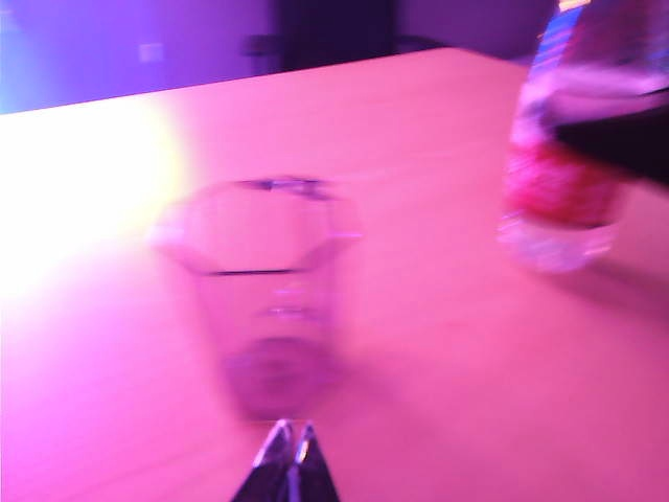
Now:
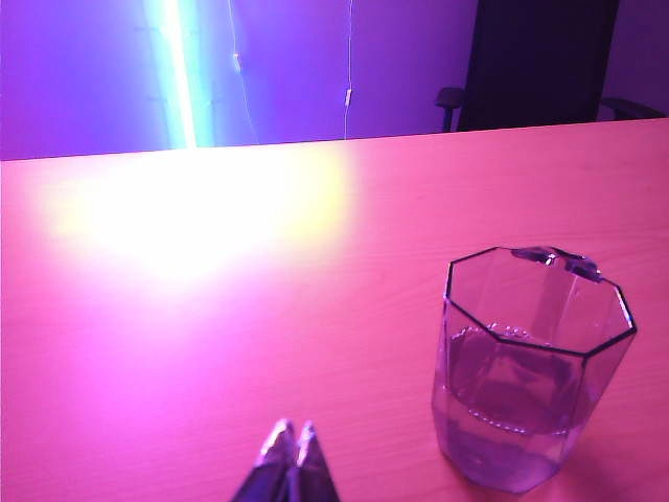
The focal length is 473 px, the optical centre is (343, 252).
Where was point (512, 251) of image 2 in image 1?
[242, 184]
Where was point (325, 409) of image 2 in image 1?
[90, 389]
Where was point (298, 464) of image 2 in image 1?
on the gripper
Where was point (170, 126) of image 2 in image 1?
out of view
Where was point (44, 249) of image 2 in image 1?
out of view
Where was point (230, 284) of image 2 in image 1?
out of view
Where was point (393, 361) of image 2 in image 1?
[172, 321]
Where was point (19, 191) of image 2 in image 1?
out of view
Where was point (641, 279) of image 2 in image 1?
[415, 196]
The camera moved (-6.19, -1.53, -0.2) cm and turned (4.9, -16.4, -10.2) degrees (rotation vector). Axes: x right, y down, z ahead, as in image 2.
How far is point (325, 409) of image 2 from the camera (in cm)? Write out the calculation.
In image 1: (90, 389)
Lens distortion: small
With the camera's turn undone = (90, 389) rotated by (-4.9, 16.4, 10.2) degrees = (219, 385)
Parallax in x = 219 - 325 = -106 px
Pixels from centre = 219 - 343 = -124 px
Depth = (focal length * move right - pixels from centre * move ahead) / parallax = (473 * (-6.19) - (-124) * (-0.2)) / (-106) = (-2927.87 - 24.8) / (-106) = -2952.67 / (-106) = 27.9 cm
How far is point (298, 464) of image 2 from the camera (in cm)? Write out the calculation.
In image 1: it moves with the camera, so can't triangulate
Depth ≈ 8.4 cm
